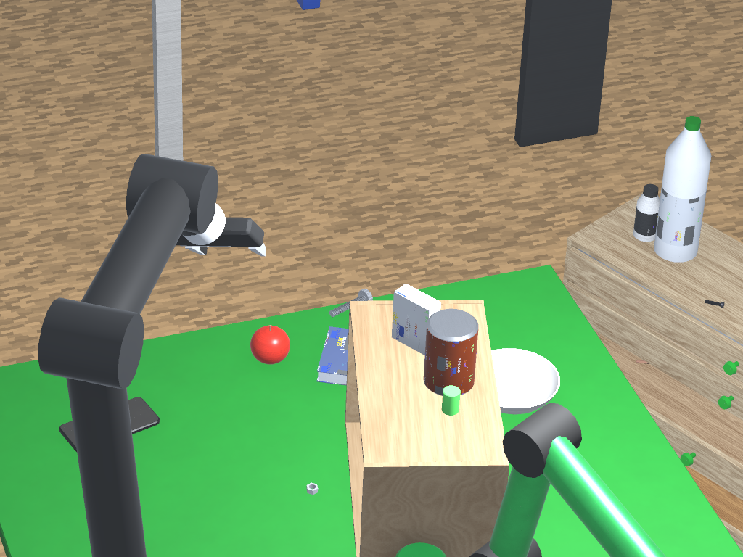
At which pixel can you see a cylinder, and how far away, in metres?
(450,400), 3.511 metres

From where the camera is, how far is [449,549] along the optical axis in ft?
11.61

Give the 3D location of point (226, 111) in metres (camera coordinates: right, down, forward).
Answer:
(-0.360, -0.414, 6.117)

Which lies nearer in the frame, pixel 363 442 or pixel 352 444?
pixel 363 442

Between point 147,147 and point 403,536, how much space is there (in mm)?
2621

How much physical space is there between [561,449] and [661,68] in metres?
3.32

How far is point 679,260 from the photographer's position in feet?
16.19

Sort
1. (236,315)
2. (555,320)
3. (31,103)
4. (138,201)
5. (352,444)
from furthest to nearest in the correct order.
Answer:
(31,103), (236,315), (555,320), (352,444), (138,201)

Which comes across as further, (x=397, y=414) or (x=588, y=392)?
(x=588, y=392)

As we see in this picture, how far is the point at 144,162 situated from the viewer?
339.1cm

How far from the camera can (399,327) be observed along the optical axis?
11.950 ft

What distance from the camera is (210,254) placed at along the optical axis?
5642mm

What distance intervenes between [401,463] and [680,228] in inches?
62.64

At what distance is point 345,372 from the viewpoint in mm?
3945

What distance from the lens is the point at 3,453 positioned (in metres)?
3.79

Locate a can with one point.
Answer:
(450, 350)

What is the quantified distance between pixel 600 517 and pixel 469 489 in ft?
1.36

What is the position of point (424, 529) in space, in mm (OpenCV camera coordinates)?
(75, 357, 3512)

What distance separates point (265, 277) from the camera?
18.313ft
